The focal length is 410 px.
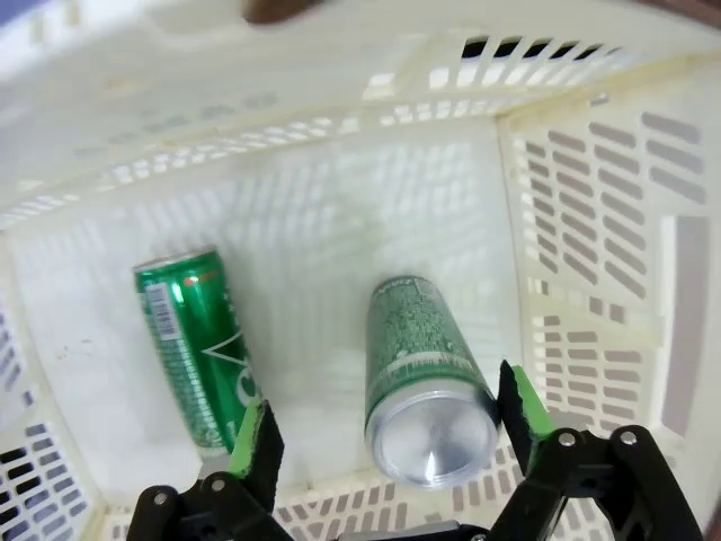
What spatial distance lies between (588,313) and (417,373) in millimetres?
139

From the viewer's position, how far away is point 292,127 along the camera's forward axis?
18.5 centimetres

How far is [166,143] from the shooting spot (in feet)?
0.474

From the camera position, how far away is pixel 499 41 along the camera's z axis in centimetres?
9.4

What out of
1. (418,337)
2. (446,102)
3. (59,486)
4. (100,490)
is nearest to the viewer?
(418,337)

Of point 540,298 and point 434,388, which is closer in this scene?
point 434,388

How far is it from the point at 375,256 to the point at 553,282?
115 mm

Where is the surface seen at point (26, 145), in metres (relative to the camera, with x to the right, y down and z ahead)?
(-0.094, -0.037, 0.082)

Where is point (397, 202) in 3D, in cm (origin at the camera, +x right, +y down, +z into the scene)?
(2.2, -4.7, 25.4)

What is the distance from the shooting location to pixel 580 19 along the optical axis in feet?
0.246

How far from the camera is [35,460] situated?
0.193 meters

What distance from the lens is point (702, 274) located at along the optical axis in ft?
0.403

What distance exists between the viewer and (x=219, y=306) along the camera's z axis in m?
0.211

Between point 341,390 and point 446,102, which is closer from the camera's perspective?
point 446,102

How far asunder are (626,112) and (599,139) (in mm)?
24

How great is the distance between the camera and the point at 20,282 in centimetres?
21.9

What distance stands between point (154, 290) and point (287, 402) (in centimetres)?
12.2

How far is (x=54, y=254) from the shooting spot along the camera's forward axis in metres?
0.222

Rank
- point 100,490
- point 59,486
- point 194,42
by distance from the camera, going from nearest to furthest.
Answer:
1. point 194,42
2. point 59,486
3. point 100,490

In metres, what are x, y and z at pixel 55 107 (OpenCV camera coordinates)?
(-0.069, -0.038, 0.068)

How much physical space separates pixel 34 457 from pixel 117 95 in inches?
10.35

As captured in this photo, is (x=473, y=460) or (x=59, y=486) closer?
(x=473, y=460)

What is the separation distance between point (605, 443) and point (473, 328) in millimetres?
194
